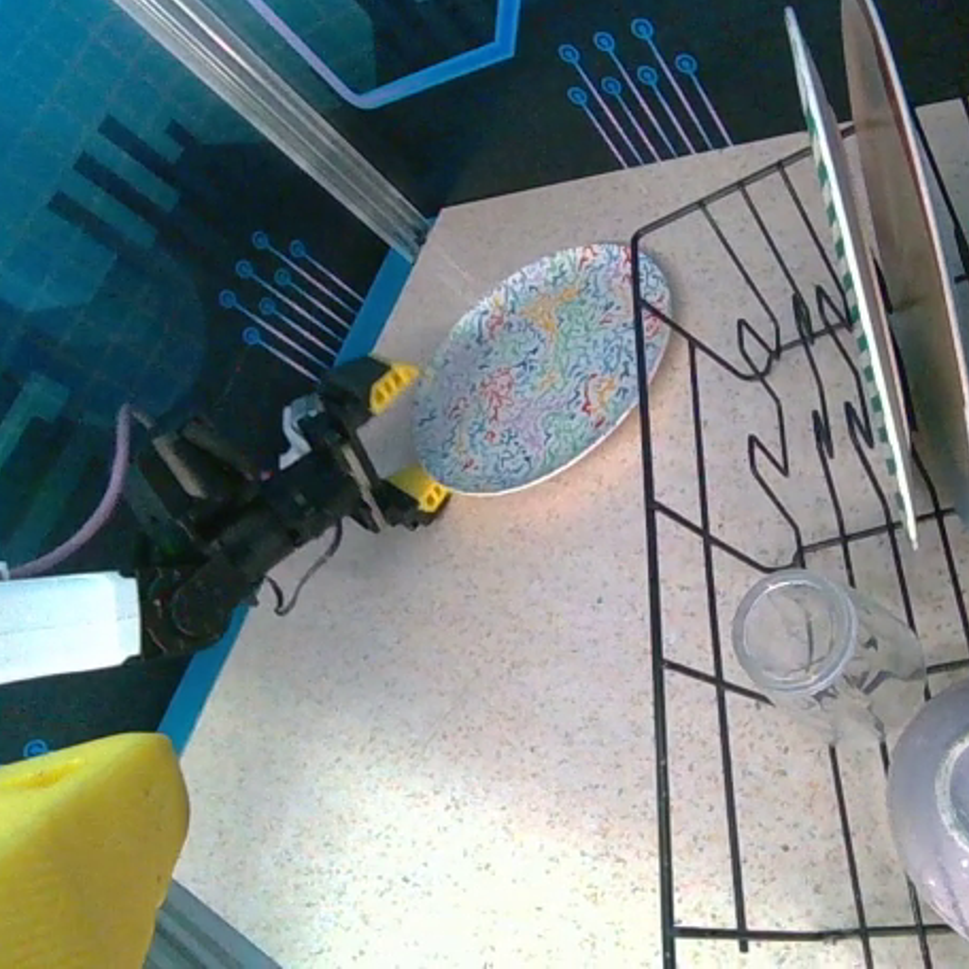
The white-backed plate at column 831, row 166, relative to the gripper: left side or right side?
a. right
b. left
a
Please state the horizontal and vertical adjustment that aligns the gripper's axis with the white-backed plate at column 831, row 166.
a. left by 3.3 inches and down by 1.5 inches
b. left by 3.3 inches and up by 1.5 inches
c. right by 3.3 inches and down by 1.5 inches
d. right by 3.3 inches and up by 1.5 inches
d
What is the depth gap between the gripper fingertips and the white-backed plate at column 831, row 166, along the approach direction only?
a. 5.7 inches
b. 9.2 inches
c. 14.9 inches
b
